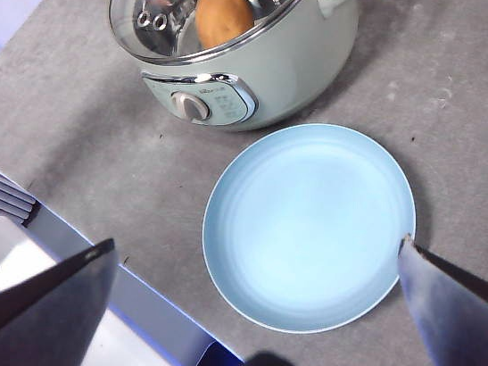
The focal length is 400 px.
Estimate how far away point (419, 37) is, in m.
0.43
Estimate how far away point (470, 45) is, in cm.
40.6
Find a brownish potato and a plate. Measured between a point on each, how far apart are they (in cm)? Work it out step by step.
Brownish potato: pixel (223, 14), depth ≈ 41.4 cm
Plate: pixel (310, 211), depth ≈ 39.1 cm
Gap in the image plane ≈ 21.8 cm
Depth gap = 41.4 - 39.1 = 2.3 cm
Straight-line distance = sqrt(gap in the image plane^2 + depth gap^2) = sqrt(21.8^2 + 2.3^2) = 21.9 cm
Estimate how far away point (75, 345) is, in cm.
10.4
